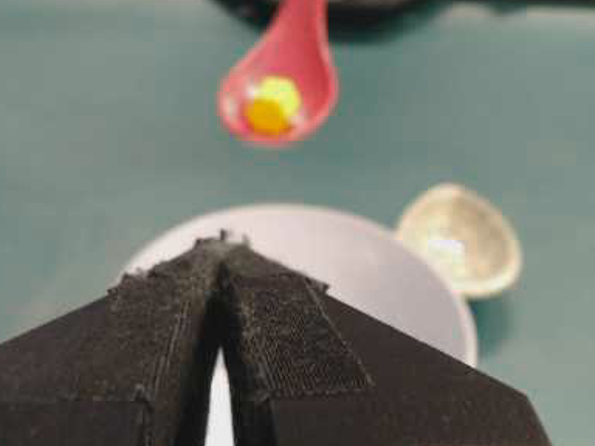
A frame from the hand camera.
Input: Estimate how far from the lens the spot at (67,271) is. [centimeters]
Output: 29.9
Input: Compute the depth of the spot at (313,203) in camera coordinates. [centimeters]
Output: 33.3
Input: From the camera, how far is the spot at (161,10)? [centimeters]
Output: 44.0
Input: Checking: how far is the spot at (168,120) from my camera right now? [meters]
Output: 0.370
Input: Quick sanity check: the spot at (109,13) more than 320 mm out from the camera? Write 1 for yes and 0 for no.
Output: 1
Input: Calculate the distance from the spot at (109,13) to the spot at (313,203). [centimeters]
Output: 16.1
